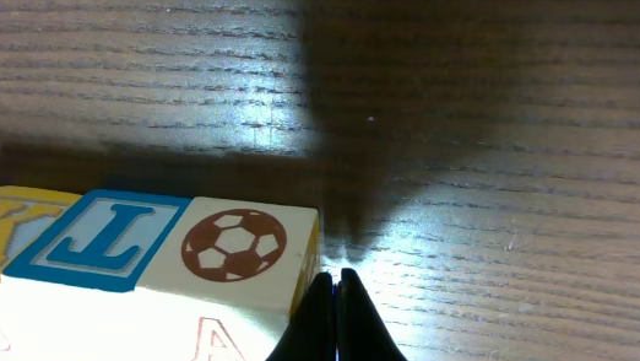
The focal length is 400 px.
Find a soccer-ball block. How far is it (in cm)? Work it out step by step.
Location: (236, 241)
Endpoints: (181, 252), (284, 237)
Apparent span = sqrt((284 - 181)**2 + (252 - 237)**2) = 104 px
Physical span ~ 2.1 cm
Distance = focal length * physical span / apparent span = 400 * 2.1 / 104 = 8.1 cm
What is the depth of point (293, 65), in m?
0.077
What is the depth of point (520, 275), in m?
0.096
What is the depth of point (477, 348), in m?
0.112
